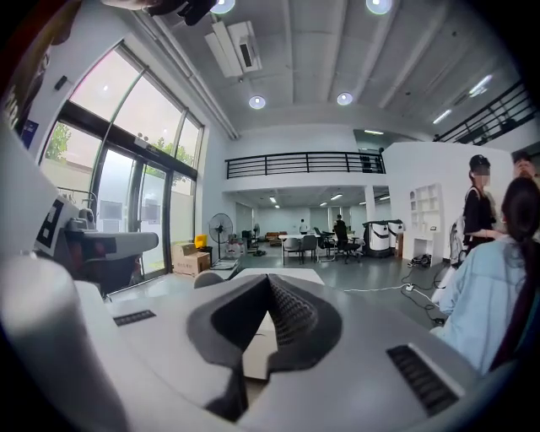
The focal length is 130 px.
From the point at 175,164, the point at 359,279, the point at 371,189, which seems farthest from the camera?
the point at 371,189

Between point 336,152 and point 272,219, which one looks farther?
point 272,219

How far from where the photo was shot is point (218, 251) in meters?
3.038

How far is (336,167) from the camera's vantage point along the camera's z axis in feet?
13.357

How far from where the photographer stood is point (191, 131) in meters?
3.148

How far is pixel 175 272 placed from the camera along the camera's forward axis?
2.269 m

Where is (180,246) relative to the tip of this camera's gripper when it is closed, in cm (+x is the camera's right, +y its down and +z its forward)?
(-187.1, 66.5, 218.9)

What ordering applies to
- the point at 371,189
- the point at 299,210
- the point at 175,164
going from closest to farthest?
1. the point at 175,164
2. the point at 371,189
3. the point at 299,210

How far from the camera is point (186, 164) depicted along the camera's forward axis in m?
2.925

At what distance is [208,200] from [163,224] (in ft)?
4.982

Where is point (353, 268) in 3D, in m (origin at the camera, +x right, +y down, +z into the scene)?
(1.950, 1.303, 2.481)

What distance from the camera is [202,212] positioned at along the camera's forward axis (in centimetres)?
328.2

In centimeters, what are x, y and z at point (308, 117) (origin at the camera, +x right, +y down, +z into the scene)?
(153.0, -380.3, 423.3)

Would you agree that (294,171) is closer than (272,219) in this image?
Yes

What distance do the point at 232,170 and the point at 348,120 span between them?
16.824 ft

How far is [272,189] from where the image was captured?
437.5 cm

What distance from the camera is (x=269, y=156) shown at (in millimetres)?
4419

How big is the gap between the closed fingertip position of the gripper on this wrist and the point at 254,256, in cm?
442.5

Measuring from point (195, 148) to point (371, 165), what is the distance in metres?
6.472

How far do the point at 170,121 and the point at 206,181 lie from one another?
6.324 feet

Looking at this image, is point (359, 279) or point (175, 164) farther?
point (175, 164)

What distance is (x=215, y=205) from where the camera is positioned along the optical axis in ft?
12.897

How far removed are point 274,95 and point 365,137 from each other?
4686 mm

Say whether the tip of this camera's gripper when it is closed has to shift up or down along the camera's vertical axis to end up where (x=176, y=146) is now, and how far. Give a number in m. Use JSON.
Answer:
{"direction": "up", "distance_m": 1.710}

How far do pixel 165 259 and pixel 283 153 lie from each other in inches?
185.39

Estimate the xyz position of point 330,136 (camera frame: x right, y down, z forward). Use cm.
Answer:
(230.8, -293.7, 414.1)

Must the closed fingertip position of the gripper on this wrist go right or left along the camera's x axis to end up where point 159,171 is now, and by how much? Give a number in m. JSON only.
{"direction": "left", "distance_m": 2.397}
